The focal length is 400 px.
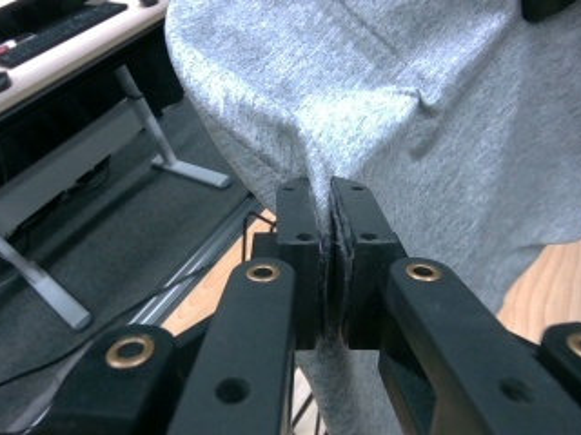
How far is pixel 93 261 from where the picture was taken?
1578 millimetres

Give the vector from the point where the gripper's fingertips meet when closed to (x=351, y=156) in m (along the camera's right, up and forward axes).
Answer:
(0.010, 0.022, 0.020)

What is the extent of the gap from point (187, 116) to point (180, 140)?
242 mm

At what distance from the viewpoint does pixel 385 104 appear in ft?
0.510

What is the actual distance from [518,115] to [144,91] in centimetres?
225.0

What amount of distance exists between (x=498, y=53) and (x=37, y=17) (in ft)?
5.755

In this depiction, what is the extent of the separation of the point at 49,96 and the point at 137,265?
2.420 ft

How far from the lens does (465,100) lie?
171 mm

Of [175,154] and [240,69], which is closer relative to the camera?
[240,69]

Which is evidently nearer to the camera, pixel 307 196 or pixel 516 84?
pixel 307 196

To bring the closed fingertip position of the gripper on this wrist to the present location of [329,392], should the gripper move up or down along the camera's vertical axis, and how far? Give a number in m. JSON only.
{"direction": "down", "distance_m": 0.049}

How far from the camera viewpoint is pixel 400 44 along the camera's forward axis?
0.165m

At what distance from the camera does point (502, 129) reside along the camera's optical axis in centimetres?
18.1

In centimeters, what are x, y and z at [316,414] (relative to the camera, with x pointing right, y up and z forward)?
(2.5, -18.5, 36.9)

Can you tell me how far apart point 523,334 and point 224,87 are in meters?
0.381

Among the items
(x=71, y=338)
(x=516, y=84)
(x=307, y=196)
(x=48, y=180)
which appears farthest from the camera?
(x=48, y=180)

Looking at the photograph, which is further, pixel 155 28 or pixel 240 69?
pixel 155 28

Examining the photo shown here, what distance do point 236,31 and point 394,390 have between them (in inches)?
5.10

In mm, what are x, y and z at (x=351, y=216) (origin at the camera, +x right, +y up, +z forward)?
(14, 0, 91)

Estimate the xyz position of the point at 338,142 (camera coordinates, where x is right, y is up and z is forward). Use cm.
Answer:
(1.6, 2.5, 13.3)

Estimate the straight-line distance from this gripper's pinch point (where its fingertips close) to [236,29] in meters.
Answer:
0.084

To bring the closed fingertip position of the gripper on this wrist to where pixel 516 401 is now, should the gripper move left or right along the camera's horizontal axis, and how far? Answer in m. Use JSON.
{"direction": "right", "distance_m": 0.019}

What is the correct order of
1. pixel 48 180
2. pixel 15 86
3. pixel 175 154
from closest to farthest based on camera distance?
pixel 15 86, pixel 48 180, pixel 175 154

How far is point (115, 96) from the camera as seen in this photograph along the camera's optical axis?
5.574 ft

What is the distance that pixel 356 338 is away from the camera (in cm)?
8.7

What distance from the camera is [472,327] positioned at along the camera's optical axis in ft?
0.195

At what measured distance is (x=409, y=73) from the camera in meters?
0.165
